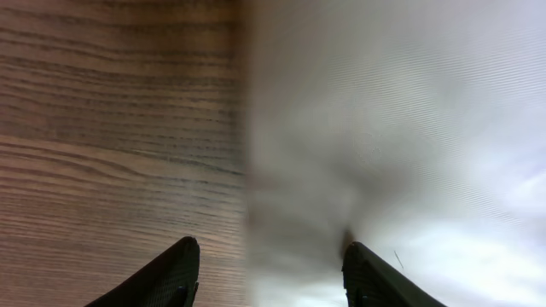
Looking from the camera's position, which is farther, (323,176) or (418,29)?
(323,176)

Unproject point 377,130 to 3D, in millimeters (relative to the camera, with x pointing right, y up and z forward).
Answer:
(55, 13, 147)

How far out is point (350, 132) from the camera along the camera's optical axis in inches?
5.76

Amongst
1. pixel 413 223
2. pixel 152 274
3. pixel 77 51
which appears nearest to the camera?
pixel 152 274

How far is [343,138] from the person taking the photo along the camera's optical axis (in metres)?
0.148

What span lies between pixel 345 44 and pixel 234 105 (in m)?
0.059

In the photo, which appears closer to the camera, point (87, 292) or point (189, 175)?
point (189, 175)

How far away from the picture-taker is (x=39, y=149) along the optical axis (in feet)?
0.462

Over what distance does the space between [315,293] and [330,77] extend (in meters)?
0.163

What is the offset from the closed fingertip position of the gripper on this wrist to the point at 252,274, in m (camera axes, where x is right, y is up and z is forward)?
(-0.014, -0.051, 0.100)

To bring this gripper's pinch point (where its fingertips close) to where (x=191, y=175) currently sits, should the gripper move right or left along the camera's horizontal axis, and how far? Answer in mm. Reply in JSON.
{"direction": "left", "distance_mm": 45}

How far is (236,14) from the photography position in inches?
4.60

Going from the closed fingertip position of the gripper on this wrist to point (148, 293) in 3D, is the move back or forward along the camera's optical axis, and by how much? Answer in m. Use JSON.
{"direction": "back", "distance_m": 0.035}

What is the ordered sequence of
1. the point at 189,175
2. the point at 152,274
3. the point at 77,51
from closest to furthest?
1. the point at 152,274
2. the point at 77,51
3. the point at 189,175

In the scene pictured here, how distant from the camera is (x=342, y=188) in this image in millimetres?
164

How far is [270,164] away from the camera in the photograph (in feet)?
0.501

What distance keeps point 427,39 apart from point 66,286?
0.267m

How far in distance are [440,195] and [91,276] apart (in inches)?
9.29

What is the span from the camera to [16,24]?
0.114 metres

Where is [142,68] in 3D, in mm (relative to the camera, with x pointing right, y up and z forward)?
(-60, 39, 125)

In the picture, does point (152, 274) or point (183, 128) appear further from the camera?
point (183, 128)

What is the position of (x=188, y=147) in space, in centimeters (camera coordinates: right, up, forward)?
(-4.5, 0.3, 14.5)

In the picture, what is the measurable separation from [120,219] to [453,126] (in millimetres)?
197

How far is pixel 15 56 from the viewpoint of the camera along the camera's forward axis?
120mm

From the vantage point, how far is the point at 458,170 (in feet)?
0.532

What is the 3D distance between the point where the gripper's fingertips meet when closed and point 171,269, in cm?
3.5

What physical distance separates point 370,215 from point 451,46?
10.3 cm
